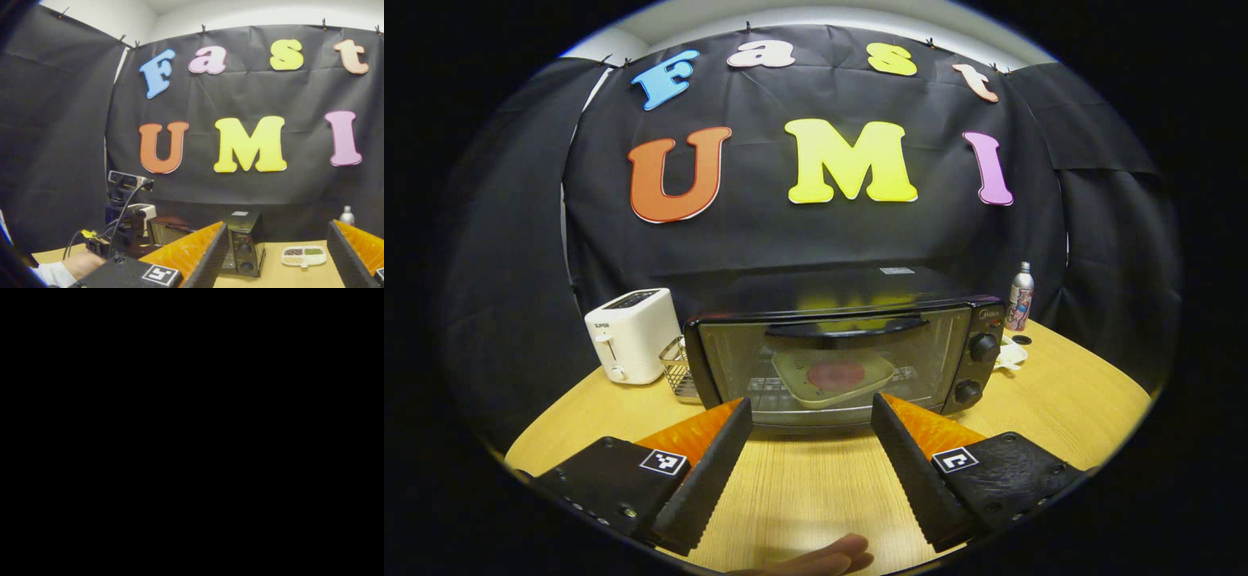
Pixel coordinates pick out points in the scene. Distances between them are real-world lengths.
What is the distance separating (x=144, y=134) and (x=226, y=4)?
153.1 cm

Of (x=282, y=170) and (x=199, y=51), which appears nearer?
(x=282, y=170)

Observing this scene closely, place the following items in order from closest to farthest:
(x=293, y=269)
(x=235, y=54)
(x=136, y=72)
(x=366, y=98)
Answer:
(x=293, y=269), (x=366, y=98), (x=235, y=54), (x=136, y=72)

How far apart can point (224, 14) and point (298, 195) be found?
1.703m

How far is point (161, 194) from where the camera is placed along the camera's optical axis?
42.75 inches

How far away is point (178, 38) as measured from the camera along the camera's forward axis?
1.185m

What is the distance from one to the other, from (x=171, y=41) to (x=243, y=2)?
90.3 centimetres

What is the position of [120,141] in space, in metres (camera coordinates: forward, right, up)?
(1.199, -0.458, 0.020)

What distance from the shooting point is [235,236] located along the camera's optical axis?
0.467m

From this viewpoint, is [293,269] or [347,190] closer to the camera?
[293,269]

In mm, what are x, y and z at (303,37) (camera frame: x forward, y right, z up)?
(861, 556, 704)

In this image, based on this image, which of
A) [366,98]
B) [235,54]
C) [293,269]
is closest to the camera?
[293,269]

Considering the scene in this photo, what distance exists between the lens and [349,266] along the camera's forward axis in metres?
0.066

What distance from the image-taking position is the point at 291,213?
781mm

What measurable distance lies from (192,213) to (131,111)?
75.9 centimetres

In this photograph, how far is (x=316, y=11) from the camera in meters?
1.050

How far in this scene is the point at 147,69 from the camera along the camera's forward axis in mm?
1204

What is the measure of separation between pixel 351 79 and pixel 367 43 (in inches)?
14.17

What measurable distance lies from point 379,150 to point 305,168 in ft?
1.307

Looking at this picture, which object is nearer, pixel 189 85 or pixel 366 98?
pixel 366 98

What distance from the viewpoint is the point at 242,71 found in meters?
0.976

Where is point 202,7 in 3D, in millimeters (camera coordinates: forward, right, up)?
(1573, -79, 1504)

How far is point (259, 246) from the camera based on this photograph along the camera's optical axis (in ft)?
1.649
